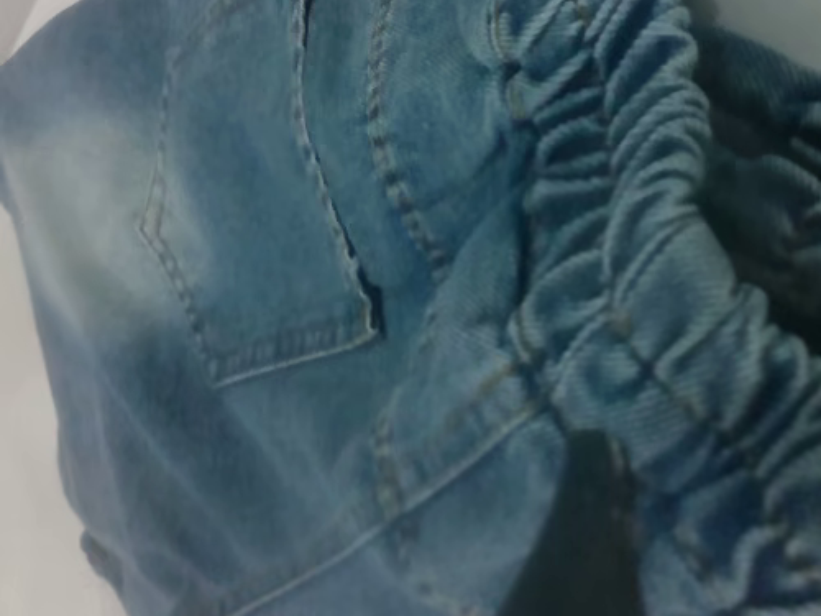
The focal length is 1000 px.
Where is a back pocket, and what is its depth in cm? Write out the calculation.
Position in the image: (242, 227)
Edges: (211, 3), (274, 369)
Size in pixels = √((274 − 211)² + (369 − 3)²) = 371 px
True size ≈ 11.8 cm
Depth = focal length × true size / size in pixels = 1000 × 11.8 / 371 = 31.8 cm
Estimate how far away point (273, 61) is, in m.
0.29
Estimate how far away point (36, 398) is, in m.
0.62
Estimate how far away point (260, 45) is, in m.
0.29
